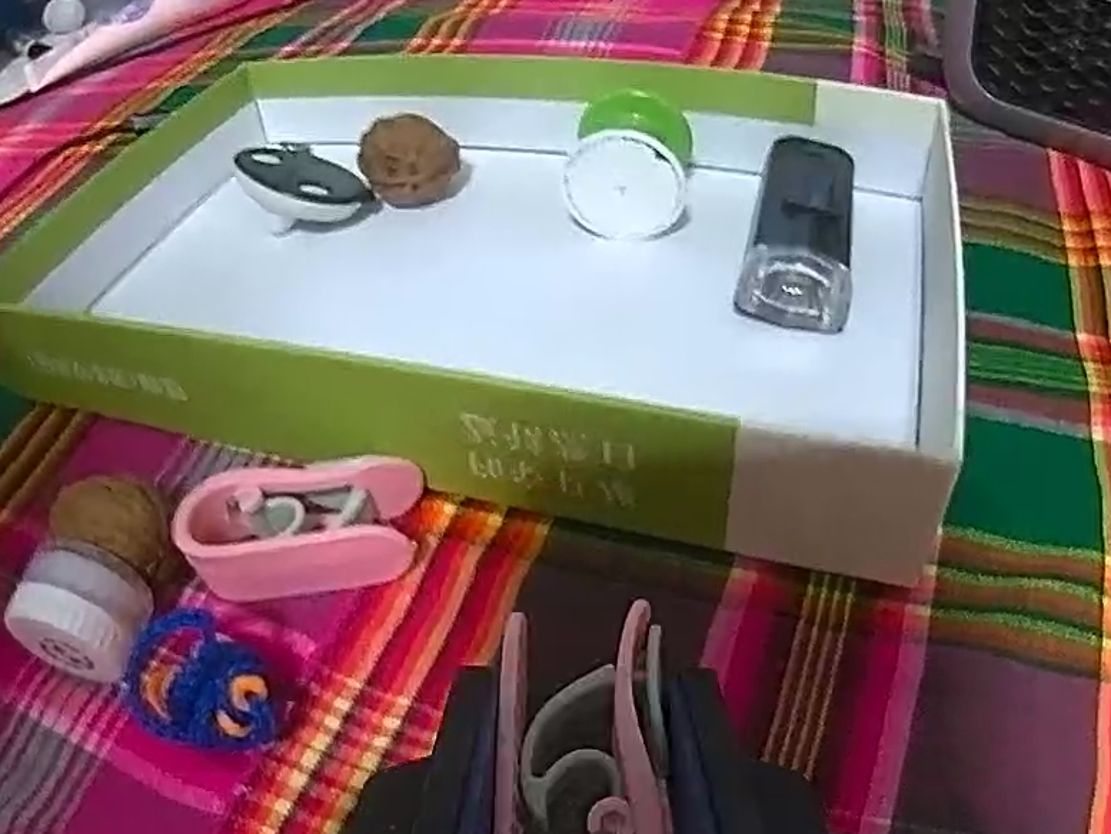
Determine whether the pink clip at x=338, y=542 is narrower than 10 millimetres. No.
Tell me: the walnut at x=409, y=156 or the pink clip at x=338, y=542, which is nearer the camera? That would be the pink clip.
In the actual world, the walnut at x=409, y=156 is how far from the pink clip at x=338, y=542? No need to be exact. Approximately 5 inches.
